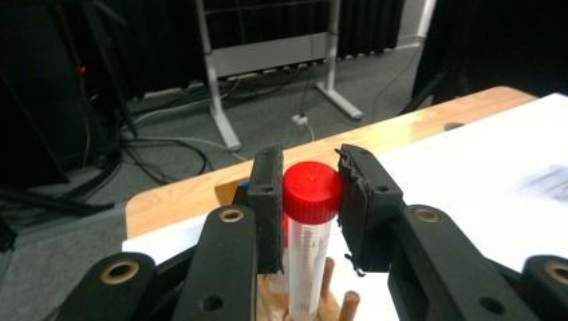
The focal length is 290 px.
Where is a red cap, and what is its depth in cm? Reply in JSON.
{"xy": [312, 185], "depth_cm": 9.2}
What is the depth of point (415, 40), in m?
2.608
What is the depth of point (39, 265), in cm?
98.0
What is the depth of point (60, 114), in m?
1.088
